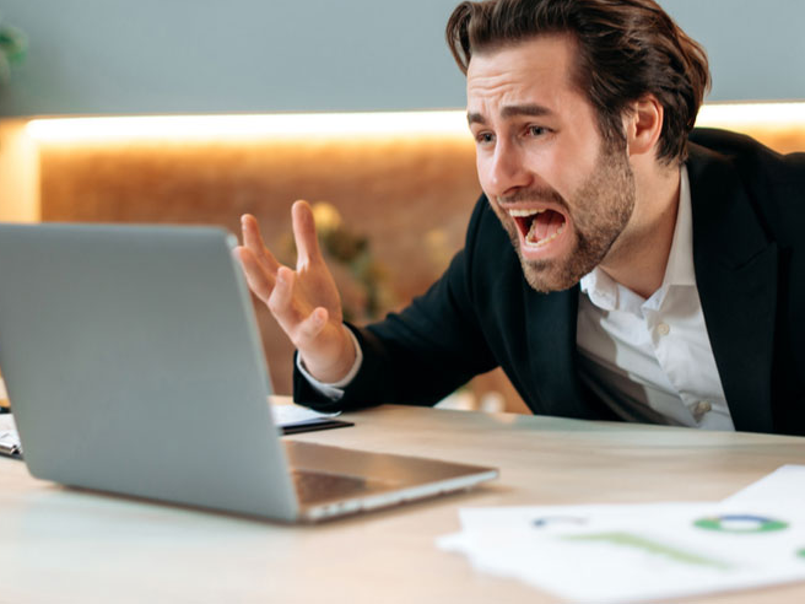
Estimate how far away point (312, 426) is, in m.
1.32
